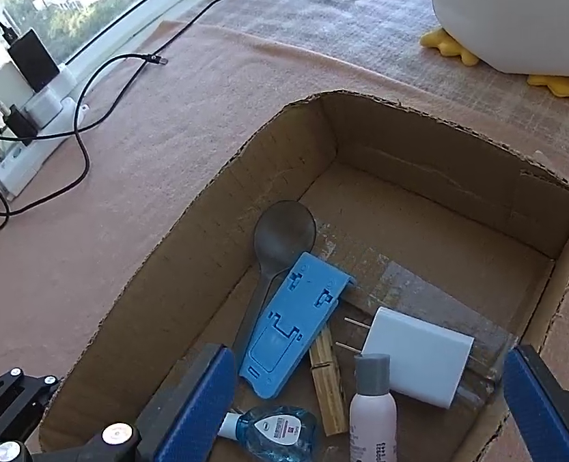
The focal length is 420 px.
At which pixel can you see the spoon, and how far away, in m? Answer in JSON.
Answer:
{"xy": [284, 231], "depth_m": 0.242}

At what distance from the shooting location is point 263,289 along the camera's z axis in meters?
0.232

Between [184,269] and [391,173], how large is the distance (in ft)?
0.436

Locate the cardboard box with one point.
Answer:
(564, 254)

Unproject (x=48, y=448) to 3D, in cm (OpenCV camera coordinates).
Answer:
(-13.3, 11.2, 17.9)

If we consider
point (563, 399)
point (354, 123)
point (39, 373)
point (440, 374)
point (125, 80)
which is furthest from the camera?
point (125, 80)

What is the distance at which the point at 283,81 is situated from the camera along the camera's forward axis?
0.347 metres

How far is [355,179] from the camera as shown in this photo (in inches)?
10.33

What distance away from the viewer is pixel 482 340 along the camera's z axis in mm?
187

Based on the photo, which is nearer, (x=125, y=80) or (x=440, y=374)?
(x=440, y=374)

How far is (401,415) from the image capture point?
0.184 m

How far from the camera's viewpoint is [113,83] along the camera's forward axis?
456mm

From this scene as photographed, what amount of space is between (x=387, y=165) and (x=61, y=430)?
0.802 feet

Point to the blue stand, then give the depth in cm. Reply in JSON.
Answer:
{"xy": [291, 323], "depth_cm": 21.5}

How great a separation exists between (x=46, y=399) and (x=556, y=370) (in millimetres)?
276

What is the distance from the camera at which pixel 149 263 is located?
0.679 feet

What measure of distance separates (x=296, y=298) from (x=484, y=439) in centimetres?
12.1

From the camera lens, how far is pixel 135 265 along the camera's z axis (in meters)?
0.296

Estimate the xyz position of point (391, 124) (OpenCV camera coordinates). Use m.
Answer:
(0.056, -0.058, 0.218)

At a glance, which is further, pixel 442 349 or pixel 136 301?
pixel 136 301
